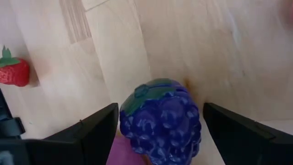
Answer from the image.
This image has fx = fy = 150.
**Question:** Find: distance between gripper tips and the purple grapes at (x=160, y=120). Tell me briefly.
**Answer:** The straight-line distance between the gripper tips and the purple grapes at (x=160, y=120) is 1.3 inches.

